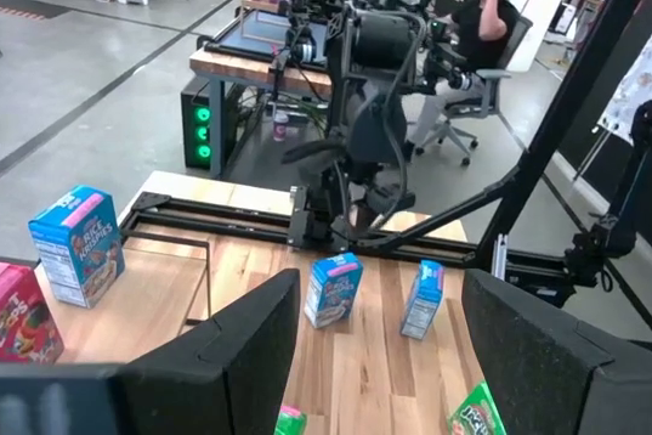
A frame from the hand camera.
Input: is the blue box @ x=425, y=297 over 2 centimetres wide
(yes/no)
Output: Yes
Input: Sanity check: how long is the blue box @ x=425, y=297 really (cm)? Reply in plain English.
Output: Maybe 14.2 centimetres.
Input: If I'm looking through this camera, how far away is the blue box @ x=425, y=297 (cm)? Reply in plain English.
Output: Estimated at 63.8 centimetres.
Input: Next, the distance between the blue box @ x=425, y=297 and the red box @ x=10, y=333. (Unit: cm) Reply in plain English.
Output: My estimate is 51.4 centimetres.
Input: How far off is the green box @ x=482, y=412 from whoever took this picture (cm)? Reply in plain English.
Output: 50.8 centimetres or so.
